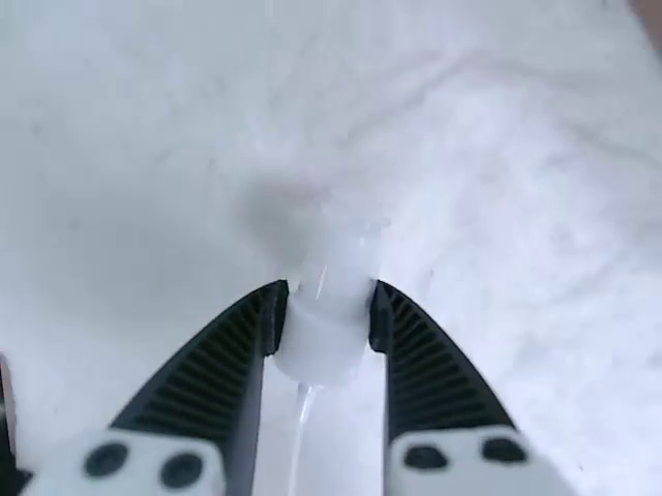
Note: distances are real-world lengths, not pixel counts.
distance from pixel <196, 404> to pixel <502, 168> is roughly 101mm
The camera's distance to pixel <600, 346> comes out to 158mm.
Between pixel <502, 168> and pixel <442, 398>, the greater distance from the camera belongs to pixel <502, 168>.
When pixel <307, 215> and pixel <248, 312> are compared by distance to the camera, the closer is pixel <248, 312>.
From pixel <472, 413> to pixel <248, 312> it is 60mm.
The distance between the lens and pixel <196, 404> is 90mm.
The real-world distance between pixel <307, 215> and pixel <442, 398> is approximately 71mm.
